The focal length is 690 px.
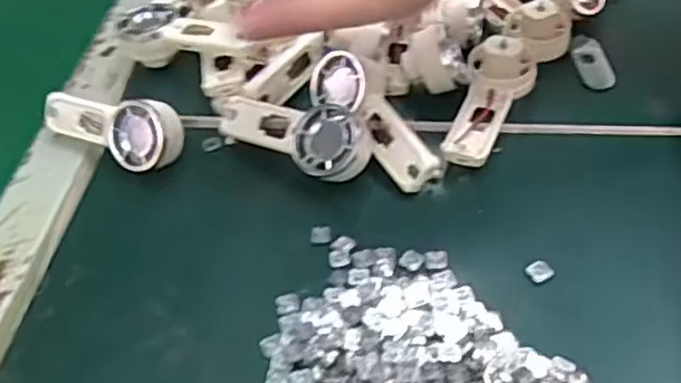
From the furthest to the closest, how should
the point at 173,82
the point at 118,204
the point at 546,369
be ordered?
the point at 173,82 → the point at 118,204 → the point at 546,369

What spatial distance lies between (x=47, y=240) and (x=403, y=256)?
195 millimetres

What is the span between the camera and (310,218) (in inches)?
14.59

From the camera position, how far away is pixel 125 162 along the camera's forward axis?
1.296 feet

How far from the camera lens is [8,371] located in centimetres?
33.1

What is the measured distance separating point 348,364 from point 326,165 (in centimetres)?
11.1

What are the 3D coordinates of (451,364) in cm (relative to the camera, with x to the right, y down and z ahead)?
(4.9, 7.6, 30.1)

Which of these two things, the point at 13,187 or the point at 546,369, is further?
the point at 13,187

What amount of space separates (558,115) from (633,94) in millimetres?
47

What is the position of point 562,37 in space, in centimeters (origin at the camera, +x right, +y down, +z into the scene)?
(13.7, -9.5, 42.3)

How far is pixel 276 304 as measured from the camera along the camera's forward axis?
1.111ft

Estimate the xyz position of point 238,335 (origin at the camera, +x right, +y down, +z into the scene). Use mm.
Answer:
(-49, 69, 331)

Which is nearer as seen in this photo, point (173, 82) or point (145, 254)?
point (145, 254)

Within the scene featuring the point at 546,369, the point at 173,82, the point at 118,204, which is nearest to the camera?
the point at 546,369

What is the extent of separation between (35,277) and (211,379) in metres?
0.12

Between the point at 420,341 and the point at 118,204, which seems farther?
the point at 118,204

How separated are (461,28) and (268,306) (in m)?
0.21

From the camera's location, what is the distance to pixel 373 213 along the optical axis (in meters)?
0.37

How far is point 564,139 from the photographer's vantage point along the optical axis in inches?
15.44

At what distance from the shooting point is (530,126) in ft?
1.30

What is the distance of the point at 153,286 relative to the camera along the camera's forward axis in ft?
1.17

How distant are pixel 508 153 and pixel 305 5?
6.26 inches

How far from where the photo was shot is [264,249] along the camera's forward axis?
364 millimetres
